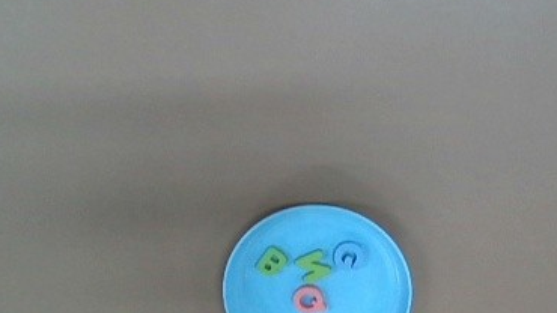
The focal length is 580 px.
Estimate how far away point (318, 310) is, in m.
0.630
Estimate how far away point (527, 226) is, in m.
0.618
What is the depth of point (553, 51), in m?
0.572
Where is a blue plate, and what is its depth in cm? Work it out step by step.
Pixel: (316, 286)
Edge pixels: (223, 290), (411, 290)
Span in pixels = 411 - 223 = 188 px
True span: about 19.8 cm
Depth = focal length * true span / span in pixels = 580 * 19.8 / 188 = 61.1 cm
